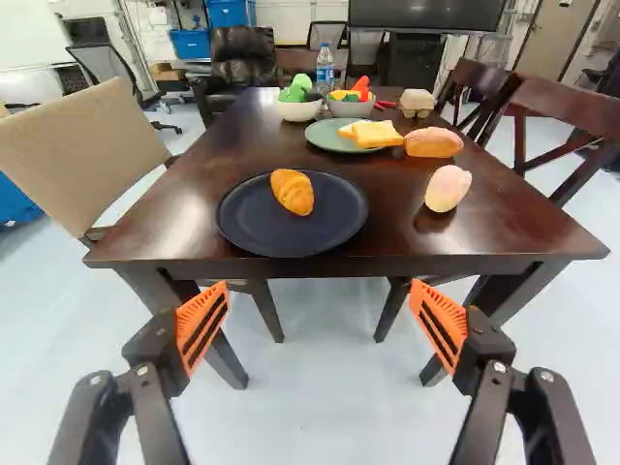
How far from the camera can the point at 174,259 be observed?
1.049 ft

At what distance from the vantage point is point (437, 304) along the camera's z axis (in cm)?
14.7

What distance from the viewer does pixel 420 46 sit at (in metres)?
2.81

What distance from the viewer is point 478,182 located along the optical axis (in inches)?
18.78

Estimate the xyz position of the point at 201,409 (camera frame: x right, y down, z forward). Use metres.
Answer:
(-0.396, 0.566, 0.775)

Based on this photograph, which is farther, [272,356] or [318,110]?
[272,356]

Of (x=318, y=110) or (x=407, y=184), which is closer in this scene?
(x=407, y=184)

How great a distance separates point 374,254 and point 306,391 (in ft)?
2.37

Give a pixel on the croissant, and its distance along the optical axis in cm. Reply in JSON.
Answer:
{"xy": [293, 193], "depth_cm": 36.9}

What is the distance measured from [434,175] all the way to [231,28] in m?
3.09

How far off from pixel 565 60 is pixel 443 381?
5.24 meters

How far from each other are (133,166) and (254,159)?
43.9 centimetres

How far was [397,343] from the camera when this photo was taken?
3.108 feet

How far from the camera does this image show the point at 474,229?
0.37 m

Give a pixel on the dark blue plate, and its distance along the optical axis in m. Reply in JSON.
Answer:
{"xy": [248, 222], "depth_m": 0.368}

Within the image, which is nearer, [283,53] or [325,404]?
[325,404]

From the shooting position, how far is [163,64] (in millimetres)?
3302

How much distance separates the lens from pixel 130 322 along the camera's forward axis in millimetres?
943

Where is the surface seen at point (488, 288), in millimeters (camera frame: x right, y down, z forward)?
(352, 97, 480)
